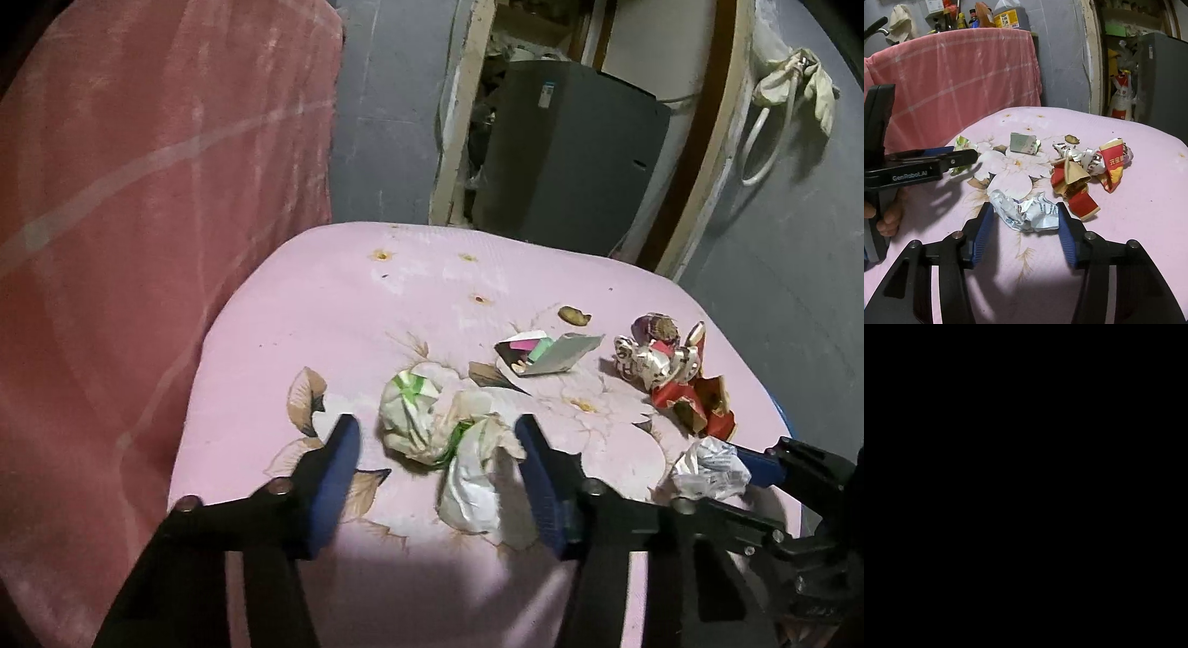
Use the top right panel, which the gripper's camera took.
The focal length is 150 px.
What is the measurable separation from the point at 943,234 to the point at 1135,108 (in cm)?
160.0

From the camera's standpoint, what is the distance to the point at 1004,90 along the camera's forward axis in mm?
428

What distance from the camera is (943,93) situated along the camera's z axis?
0.881 feet

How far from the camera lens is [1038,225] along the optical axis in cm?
10.5

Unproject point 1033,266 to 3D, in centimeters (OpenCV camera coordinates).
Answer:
(0.6, 7.4, 9.1)

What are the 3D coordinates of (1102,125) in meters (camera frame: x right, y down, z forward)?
(0.139, -0.067, 0.248)

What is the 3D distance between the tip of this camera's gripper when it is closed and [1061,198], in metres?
0.036

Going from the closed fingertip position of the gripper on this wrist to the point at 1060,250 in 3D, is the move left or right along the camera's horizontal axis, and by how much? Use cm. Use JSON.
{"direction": "right", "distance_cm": 2.9}

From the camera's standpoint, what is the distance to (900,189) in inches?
5.21

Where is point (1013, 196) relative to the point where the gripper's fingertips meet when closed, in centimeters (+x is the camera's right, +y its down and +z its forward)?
(-1.0, -0.7, 1.8)

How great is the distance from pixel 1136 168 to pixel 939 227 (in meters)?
0.239

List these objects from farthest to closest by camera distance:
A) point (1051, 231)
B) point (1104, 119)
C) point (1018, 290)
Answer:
point (1104, 119) > point (1051, 231) > point (1018, 290)

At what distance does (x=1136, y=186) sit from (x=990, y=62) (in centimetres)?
42.2

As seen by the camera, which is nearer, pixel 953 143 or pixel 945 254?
pixel 945 254

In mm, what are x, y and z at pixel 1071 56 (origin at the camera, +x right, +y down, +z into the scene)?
(188, -429, 499)

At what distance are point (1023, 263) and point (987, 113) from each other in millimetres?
385

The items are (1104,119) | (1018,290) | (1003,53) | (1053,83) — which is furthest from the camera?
(1053,83)

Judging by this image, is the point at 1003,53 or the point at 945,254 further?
the point at 1003,53

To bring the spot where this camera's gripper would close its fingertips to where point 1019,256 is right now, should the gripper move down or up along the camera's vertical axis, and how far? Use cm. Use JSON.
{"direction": "down", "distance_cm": 3.0}

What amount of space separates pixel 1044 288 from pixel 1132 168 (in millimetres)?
165

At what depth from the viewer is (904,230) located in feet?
0.427

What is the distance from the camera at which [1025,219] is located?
10.5 cm

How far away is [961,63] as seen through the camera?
277mm

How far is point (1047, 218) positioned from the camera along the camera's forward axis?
4.22 inches

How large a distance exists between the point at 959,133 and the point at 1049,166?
226 millimetres

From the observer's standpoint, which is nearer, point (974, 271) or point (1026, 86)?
point (974, 271)

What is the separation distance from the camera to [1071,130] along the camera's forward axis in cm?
25.0
